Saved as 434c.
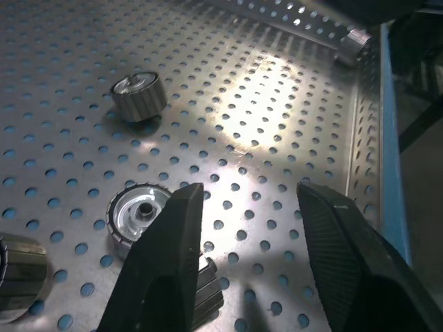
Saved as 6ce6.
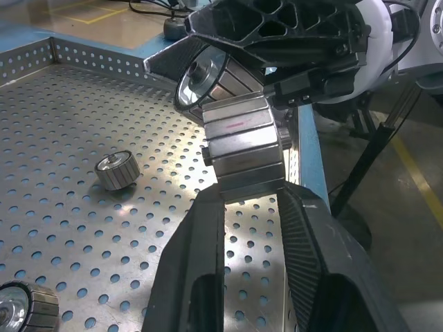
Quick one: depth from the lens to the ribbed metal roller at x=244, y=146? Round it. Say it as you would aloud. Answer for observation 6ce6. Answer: nine centimetres
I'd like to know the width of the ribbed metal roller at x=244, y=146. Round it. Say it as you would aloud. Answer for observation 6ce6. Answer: three centimetres
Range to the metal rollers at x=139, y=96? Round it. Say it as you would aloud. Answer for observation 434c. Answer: seventeen centimetres
